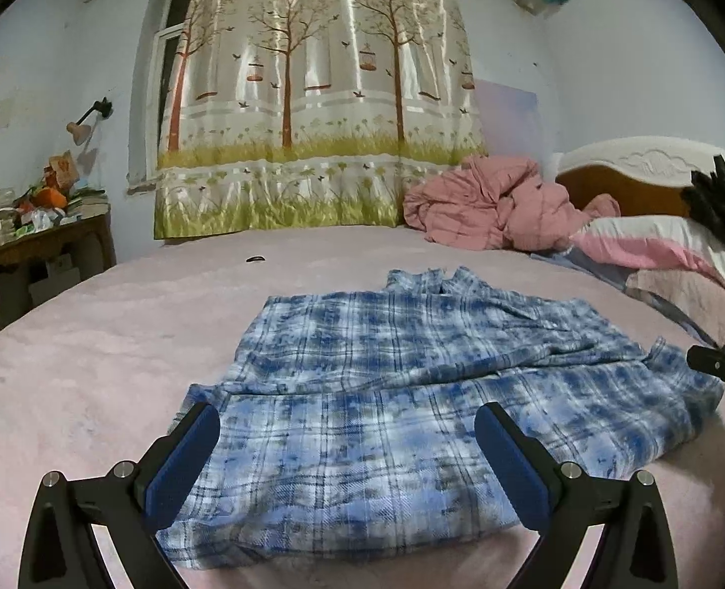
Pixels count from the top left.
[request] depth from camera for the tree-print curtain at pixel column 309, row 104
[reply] 1.159 meters
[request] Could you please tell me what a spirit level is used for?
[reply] A spirit level is used to check whether a surface is perfectly horizontal or vertical.
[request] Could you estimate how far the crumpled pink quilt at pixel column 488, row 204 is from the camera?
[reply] 1.027 meters
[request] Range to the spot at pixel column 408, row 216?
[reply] 1.256 meters
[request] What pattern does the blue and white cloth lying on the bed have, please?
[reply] A plaid check pattern
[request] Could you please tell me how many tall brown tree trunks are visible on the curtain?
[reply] There are three tall brown tree trunks on the curtain.
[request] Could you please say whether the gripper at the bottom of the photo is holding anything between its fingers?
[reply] No, the gripper's fingers are open and it doesn't appear to be holding anything.
